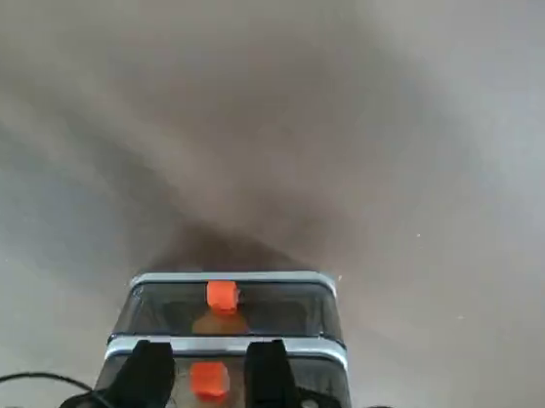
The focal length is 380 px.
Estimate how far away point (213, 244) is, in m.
0.22
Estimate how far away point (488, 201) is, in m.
0.19
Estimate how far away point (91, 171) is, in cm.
19.7
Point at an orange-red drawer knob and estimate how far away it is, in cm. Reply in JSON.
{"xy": [211, 382], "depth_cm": 16.9}
